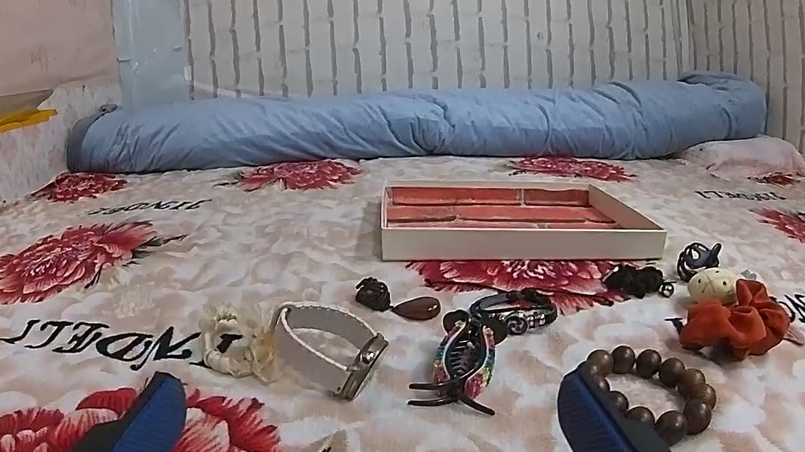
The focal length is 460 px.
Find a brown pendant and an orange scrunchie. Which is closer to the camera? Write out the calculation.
Brown pendant: at (418, 307), depth ≈ 37.1 cm
Orange scrunchie: at (734, 326), depth ≈ 24.0 cm
Comparison: 24.0 < 37.1
Closer: orange scrunchie
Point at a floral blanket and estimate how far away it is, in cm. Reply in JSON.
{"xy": [150, 296], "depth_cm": 40.3}
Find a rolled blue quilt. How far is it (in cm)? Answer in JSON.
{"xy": [414, 131], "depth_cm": 102.6}
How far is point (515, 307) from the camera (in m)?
0.365
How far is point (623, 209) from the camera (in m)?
0.552
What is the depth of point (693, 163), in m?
0.943
